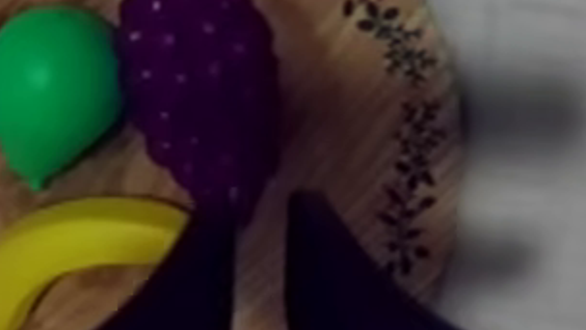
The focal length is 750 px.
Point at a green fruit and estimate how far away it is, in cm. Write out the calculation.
Pixel: (49, 72)
Opposite edges: (36, 8), (65, 165)
Apparent size = sqrt((65 - 36)^2 + (165 - 8)^2) = 160 px
Physical size: about 7.3 cm
Distance from the camera = focal length * physical size / apparent size = 750 * 7.3 / 160 = 34.2 cm
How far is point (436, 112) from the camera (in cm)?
32.1
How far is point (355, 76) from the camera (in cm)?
33.2
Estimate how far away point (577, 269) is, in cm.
32.2
